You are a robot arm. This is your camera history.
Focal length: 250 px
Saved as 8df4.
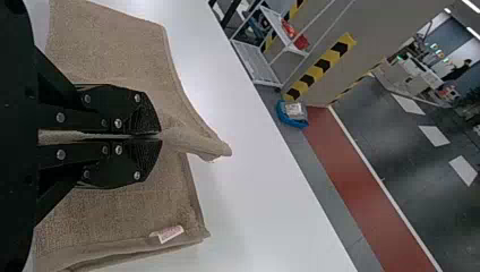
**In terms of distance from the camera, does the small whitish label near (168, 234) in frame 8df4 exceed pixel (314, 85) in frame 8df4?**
no

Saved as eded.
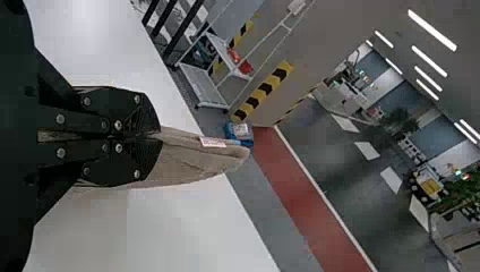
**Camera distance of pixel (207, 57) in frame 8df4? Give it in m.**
0.55m

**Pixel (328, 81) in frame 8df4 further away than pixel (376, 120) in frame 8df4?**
no

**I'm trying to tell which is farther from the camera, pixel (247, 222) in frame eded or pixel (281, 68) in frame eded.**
pixel (281, 68) in frame eded

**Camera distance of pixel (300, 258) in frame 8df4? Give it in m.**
0.37m

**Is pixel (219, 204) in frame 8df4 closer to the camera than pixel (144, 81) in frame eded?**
yes

